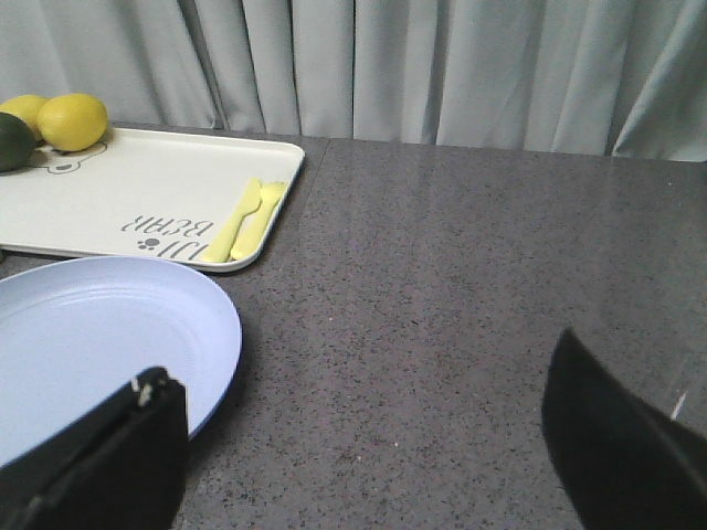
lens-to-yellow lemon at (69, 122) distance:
0.638 meters.
